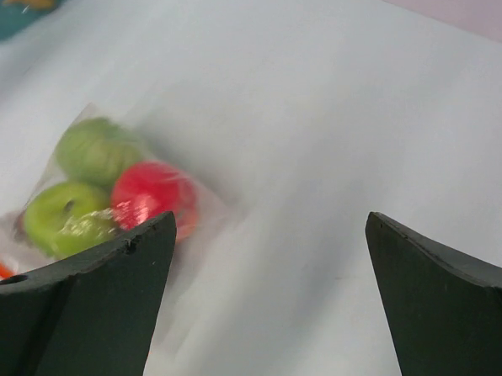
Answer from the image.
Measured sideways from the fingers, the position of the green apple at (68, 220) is 19 cm left.
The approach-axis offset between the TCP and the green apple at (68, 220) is 8 cm.
